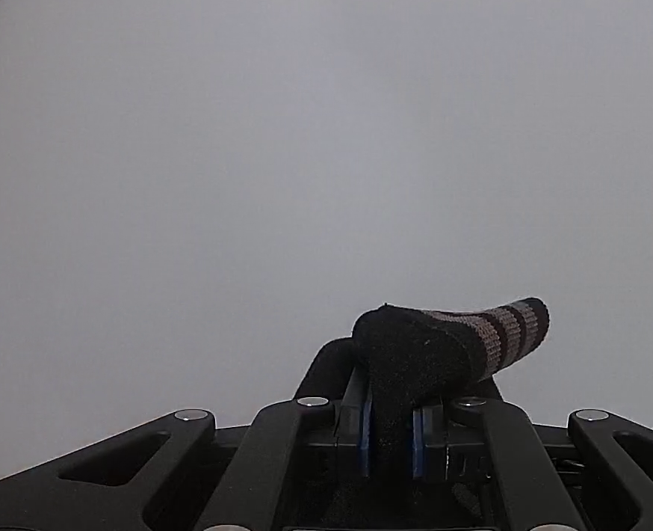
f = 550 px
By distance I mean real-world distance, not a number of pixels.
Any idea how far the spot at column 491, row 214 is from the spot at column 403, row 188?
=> Approximately 9.0 centimetres
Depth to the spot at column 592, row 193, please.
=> Approximately 47.1 centimetres
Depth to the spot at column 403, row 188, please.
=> Approximately 54.2 centimetres
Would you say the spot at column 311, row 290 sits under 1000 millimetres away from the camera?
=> Yes
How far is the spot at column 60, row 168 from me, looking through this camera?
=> Approximately 73.2 centimetres
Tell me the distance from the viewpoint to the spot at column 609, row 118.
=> Approximately 45.5 centimetres
